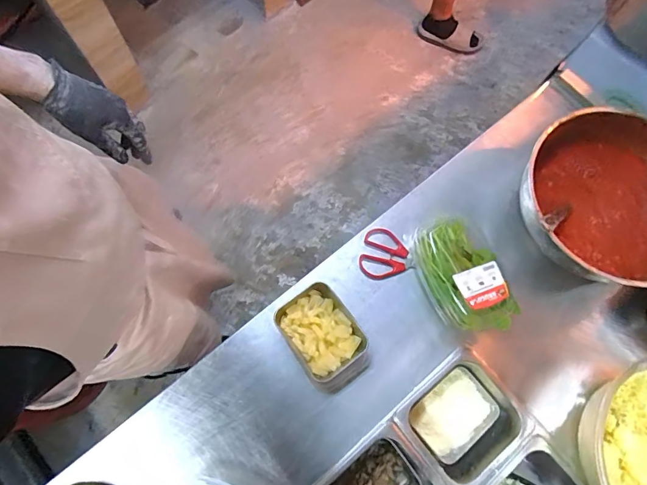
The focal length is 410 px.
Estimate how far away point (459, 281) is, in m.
0.66
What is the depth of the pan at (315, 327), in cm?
67.2
